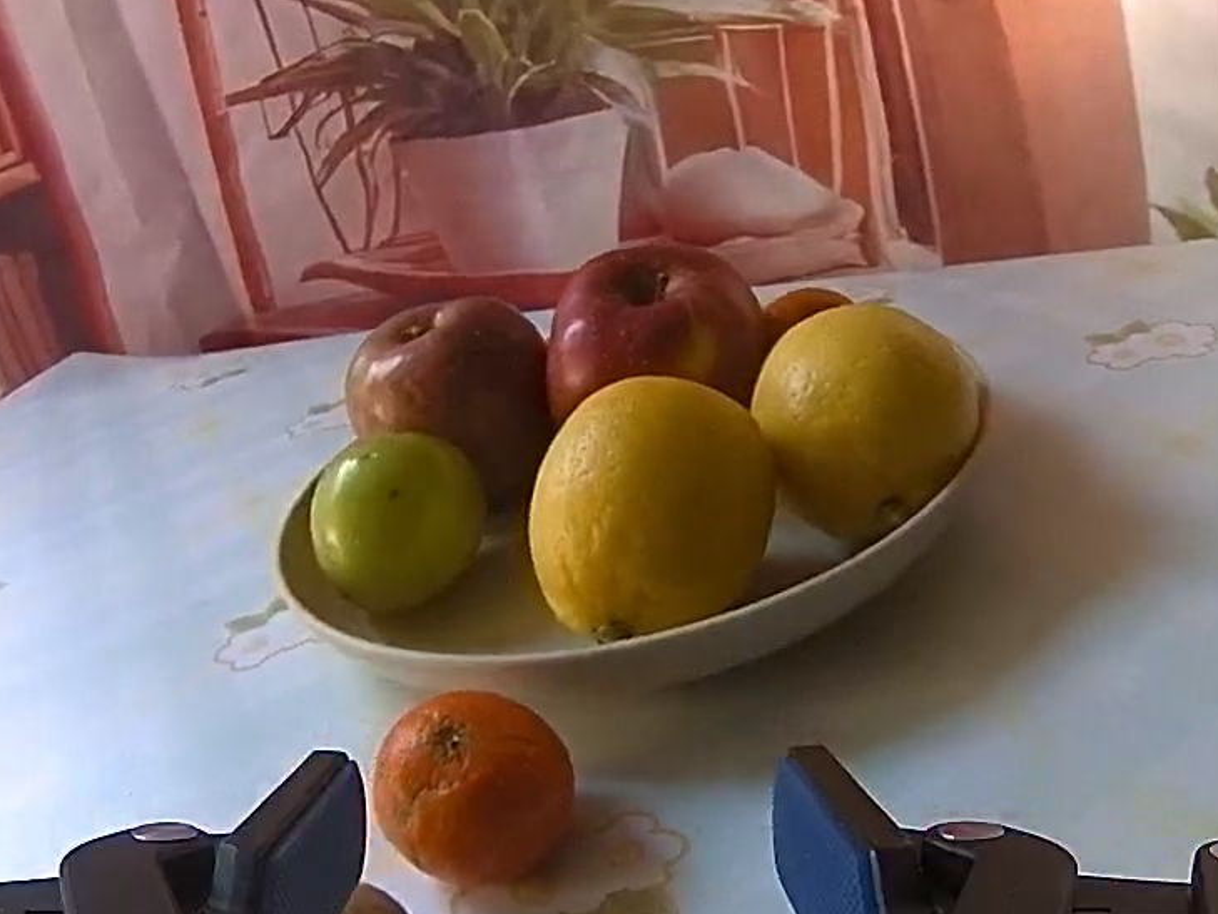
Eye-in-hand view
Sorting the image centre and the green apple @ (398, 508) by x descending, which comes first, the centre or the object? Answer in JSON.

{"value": "the centre"}

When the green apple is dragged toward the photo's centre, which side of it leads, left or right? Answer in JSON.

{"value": "right"}

